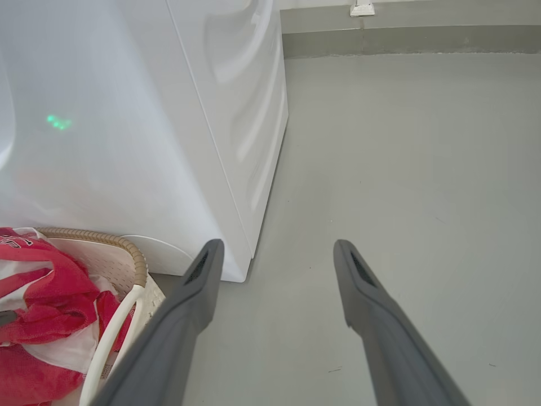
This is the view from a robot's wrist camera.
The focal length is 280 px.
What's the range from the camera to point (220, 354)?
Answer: 347 millimetres
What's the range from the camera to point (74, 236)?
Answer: 338 millimetres
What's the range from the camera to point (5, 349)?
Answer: 282 millimetres
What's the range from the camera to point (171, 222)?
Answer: 299 millimetres
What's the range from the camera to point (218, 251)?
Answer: 99 millimetres
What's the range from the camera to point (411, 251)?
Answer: 415 millimetres
